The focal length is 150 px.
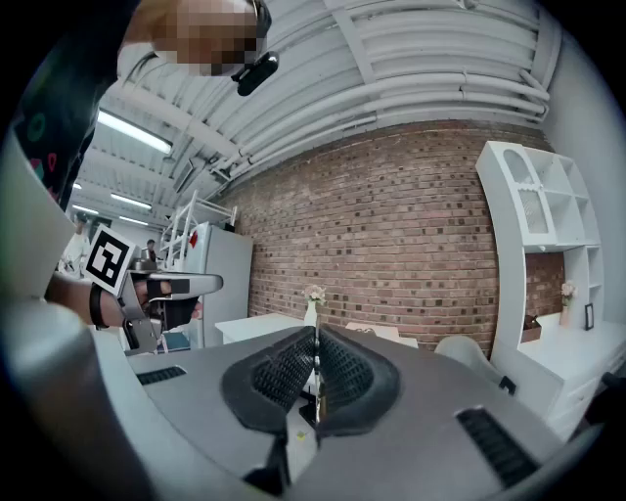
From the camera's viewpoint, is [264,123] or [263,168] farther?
[263,168]

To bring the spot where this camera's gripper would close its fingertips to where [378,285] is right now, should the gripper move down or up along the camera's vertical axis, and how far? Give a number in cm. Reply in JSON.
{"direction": "down", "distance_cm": 19.5}

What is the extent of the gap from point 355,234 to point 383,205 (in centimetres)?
32.2

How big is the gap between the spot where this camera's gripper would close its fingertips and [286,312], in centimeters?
139.3

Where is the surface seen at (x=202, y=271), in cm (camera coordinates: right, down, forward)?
(-100.4, 18.7, 114.6)

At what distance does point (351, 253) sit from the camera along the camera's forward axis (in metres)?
1.146

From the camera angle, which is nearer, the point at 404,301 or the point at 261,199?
the point at 404,301

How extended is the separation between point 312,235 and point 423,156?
122.1cm

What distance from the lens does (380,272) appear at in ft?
3.326

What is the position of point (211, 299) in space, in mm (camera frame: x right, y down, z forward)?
(-960, 460, 1189)

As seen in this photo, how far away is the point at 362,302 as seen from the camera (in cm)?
103.5

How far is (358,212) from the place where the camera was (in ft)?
3.852

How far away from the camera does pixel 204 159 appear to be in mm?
2110

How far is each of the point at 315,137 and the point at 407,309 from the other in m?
1.801

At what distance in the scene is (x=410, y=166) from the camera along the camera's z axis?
1013mm

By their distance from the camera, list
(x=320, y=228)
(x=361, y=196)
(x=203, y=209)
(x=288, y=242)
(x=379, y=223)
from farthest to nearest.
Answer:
(x=203, y=209) > (x=288, y=242) > (x=320, y=228) > (x=361, y=196) > (x=379, y=223)

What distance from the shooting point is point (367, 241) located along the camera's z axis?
3.608 ft

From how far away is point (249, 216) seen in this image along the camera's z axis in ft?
6.329

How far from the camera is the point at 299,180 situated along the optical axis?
62.16 inches

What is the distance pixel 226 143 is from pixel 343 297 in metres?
2.603

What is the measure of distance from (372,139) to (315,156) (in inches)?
25.61

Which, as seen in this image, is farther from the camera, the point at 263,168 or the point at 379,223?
the point at 263,168

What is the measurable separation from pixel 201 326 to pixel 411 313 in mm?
1733

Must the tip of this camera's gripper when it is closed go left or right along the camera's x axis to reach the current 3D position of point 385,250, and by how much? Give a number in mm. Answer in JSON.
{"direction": "right", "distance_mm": 531}

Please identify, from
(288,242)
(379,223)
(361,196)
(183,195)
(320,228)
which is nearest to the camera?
(379,223)

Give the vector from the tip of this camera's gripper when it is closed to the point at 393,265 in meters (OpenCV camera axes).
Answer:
(0.572, 0.052, 0.869)

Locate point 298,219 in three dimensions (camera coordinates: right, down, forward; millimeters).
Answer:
(-156, -316, 1473)
